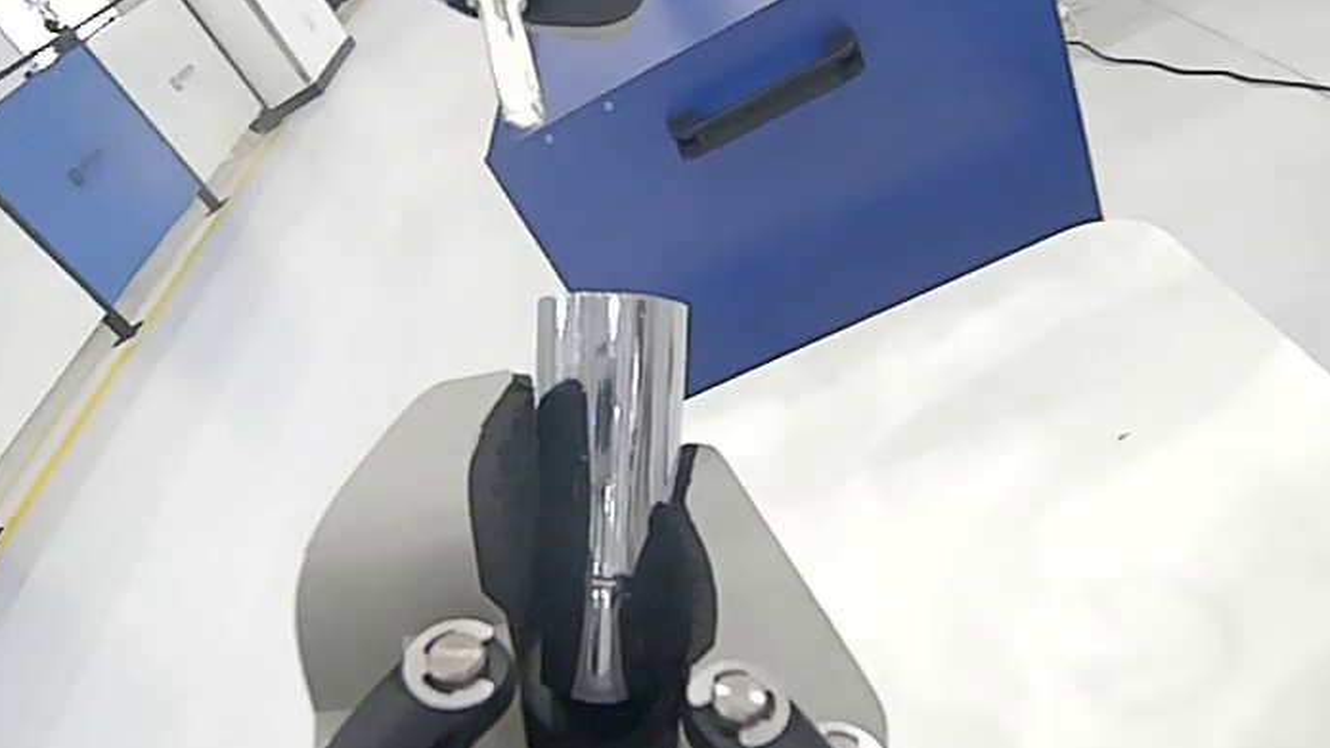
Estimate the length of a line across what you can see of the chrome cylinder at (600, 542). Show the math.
Physical size ≈ 5.1 cm
Edges: (592, 701), (614, 296)
Size in the image = √((614 - 592)² + (701 - 296)²) = 406 px
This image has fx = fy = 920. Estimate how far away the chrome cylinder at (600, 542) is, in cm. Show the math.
Depth = focal length × physical size / size in the image = 920 × 5.1 / 406 = 11.6 cm
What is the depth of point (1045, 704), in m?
0.413
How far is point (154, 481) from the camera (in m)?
2.808
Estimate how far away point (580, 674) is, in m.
0.114
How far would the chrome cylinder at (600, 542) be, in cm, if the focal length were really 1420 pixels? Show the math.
Depth = focal length × physical size / size in the image = 1420 × 5.1 / 406 = 17.8 cm
